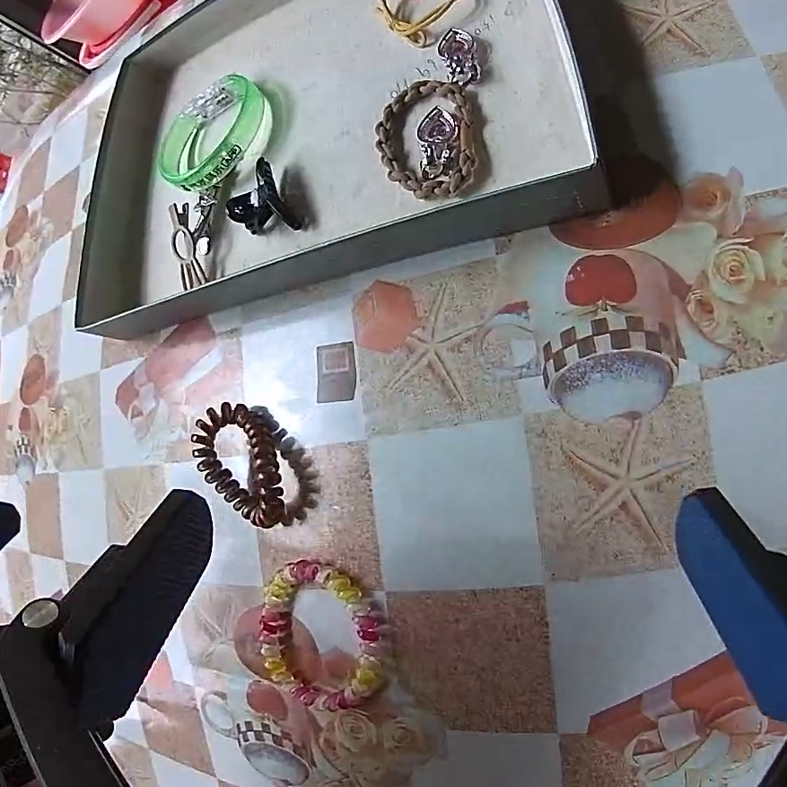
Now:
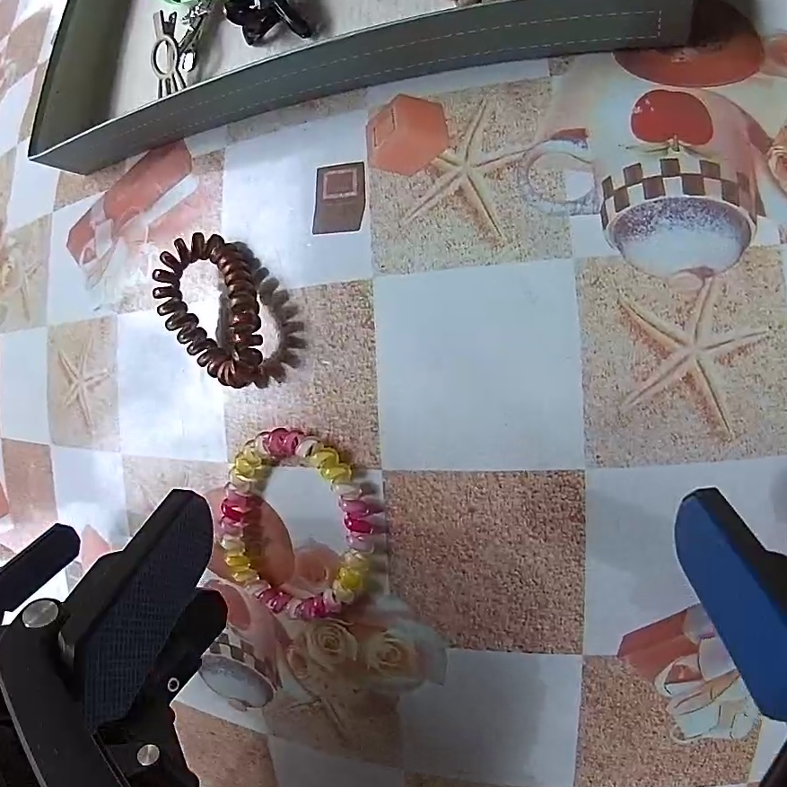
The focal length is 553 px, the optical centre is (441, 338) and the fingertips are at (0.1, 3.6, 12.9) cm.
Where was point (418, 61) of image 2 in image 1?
[387, 254]
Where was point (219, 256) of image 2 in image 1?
[244, 421]
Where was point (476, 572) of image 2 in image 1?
[465, 669]
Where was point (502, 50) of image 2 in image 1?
[454, 238]
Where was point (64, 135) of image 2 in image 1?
[105, 311]
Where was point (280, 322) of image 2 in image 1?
[297, 474]
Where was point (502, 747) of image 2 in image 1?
out of view
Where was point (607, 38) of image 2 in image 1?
[537, 218]
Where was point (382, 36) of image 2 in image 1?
[356, 240]
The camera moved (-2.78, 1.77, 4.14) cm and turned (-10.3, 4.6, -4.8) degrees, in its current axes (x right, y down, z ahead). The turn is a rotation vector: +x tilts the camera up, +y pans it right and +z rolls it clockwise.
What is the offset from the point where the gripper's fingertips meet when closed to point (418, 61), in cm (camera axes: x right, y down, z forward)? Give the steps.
In image 1: (387, 254)
Lens distortion: too large to triangulate
Depth ≈ 17.1 cm
Right of the camera ≈ -0.8 cm
Down from the camera ≈ -9.4 cm
Offset = (right, down, depth) − fingertips = (-0.8, -9.4, 17.1) − (0.1, 3.6, 12.9) = (-0.9, -13.0, 4.2) cm
Between the fingers? no
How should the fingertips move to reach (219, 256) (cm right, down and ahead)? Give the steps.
In image 1: (244, 421)
Lens distortion: too large to triangulate
Depth ≈ 19.4 cm
Right of the camera ≈ -8.3 cm
Down from the camera ≈ -3.1 cm
Offset = (right, down, depth) − fingertips = (-8.3, -3.1, 19.4) − (0.1, 3.6, 12.9) = (-8.4, -6.7, 6.5) cm
Between the fingers? no
